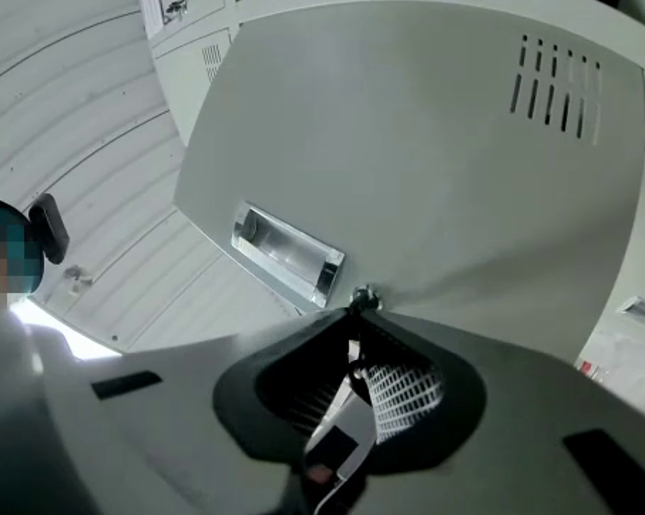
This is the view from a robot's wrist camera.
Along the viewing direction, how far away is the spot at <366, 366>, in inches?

4.3 inches from the camera.

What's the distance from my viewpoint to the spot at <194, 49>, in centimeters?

25.4 centimeters, roughly.

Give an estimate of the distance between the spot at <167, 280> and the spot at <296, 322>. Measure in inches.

Around 96.7 inches.

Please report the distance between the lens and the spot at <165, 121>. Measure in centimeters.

The spot at <165, 121> sits about 126.7 centimeters away.

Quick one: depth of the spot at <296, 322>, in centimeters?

Estimated at 10.2 centimeters.

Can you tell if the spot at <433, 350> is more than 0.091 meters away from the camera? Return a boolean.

False

